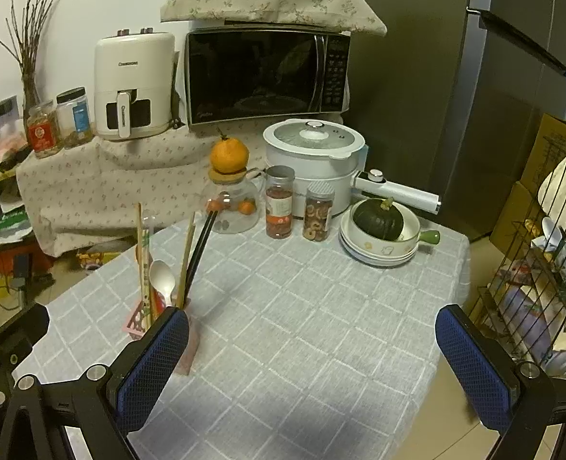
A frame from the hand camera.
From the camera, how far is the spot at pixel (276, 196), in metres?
0.582 metres.

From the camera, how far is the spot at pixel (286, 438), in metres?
0.318 metres.

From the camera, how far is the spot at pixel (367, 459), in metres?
0.286 metres.

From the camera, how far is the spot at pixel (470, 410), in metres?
0.522 metres.

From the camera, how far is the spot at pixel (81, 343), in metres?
0.399 metres.

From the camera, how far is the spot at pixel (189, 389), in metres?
0.368 metres.

